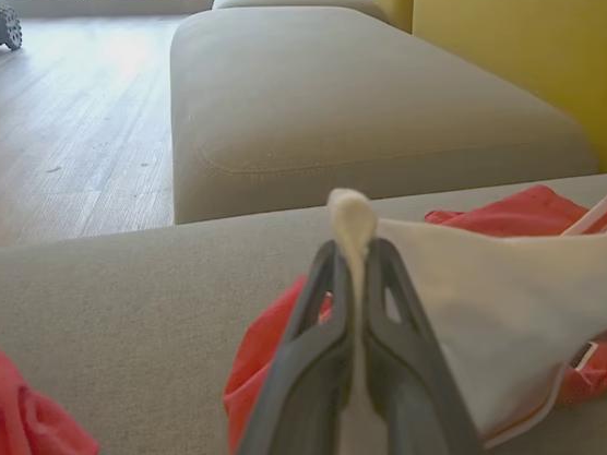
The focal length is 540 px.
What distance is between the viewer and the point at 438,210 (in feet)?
1.428

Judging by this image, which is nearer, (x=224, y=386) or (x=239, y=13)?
(x=224, y=386)

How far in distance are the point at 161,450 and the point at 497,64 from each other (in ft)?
3.431

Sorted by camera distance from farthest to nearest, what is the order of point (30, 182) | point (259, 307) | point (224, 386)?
1. point (30, 182)
2. point (259, 307)
3. point (224, 386)

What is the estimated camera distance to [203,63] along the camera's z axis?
993 millimetres

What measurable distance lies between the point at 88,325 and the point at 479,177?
51.6 centimetres

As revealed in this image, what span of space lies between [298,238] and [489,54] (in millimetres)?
890

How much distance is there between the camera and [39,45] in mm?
2845

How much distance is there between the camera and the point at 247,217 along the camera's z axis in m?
0.446

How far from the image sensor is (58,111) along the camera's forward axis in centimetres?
188.6

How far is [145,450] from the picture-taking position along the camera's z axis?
0.247 metres

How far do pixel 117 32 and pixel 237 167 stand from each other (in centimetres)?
286.0

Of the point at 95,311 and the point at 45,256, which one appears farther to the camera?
the point at 45,256

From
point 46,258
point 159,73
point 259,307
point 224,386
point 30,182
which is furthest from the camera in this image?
point 159,73

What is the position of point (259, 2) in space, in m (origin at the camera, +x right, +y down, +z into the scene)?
(-0.149, -0.770, 1.812)

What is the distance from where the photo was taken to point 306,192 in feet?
2.085

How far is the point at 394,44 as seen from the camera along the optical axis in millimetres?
1111

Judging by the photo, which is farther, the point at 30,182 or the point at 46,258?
the point at 30,182

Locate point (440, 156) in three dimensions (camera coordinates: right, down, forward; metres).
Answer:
(0.175, -0.091, 0.664)

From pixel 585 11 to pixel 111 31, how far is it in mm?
2904

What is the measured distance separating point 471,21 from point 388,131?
26.79 inches

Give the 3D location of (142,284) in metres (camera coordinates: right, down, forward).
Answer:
(-0.105, 0.037, 0.364)

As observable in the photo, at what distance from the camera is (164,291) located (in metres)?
0.354
